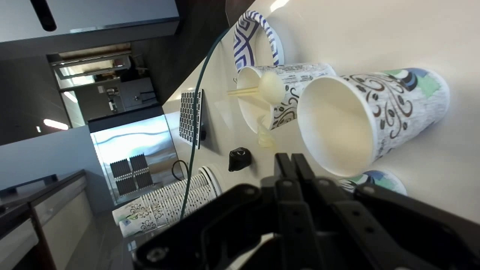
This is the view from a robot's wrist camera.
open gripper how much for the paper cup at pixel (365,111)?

Around 7.1 cm.

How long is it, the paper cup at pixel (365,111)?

Around 13.0 cm.

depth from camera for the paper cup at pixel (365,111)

Around 19.3 cm.

